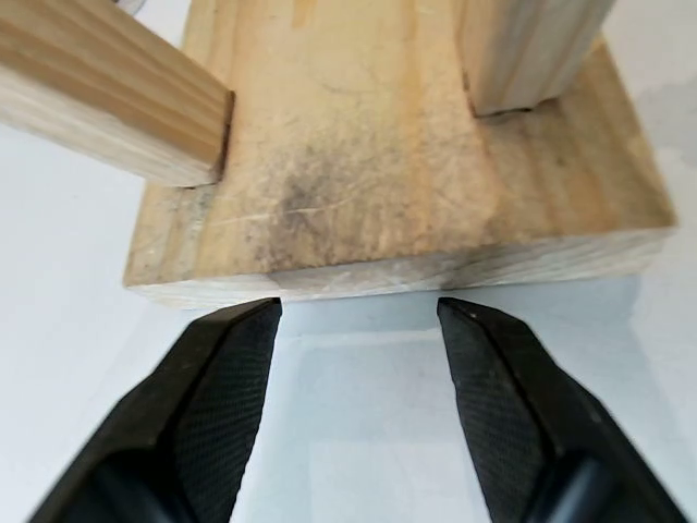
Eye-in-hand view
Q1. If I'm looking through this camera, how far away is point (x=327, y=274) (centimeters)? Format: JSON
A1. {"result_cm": 9.5}

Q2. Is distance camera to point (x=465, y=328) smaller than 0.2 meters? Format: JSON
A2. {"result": true}

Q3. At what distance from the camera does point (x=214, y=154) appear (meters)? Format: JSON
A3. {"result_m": 0.107}

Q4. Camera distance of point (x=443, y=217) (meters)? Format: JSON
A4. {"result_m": 0.082}

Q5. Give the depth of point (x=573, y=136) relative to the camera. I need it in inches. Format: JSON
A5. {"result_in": 3.2}

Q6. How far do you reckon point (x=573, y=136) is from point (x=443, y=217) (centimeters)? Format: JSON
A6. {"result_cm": 3.7}

